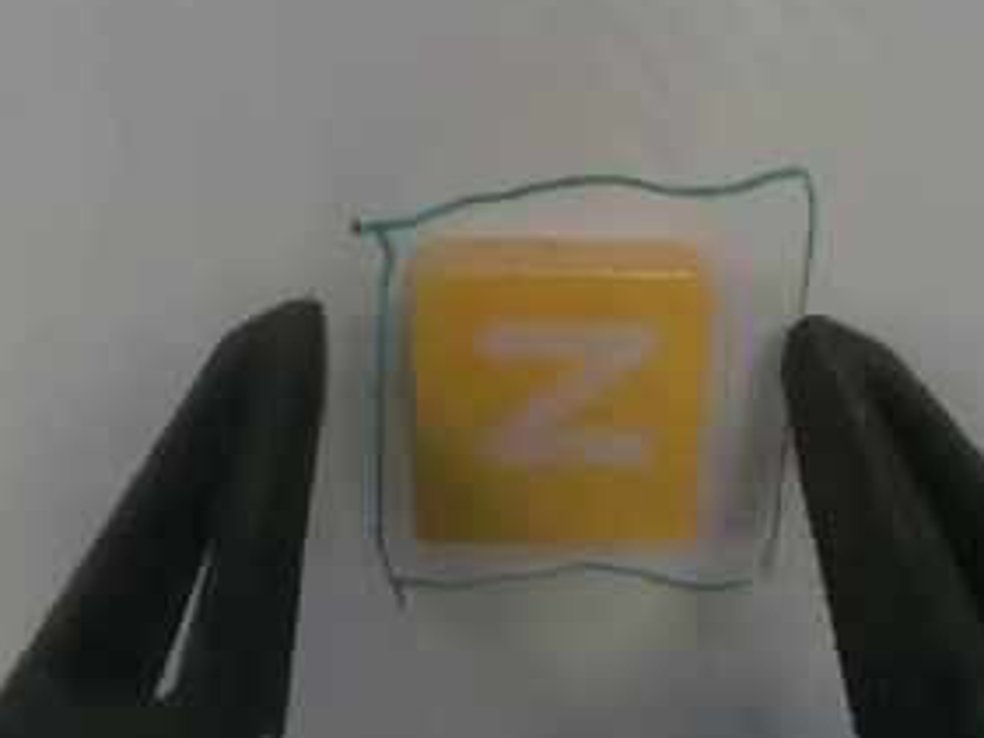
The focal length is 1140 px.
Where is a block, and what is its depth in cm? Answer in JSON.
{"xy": [555, 320], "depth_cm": 11.9}
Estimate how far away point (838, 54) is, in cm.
12.1
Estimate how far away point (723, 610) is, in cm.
14.2
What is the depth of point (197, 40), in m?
0.12
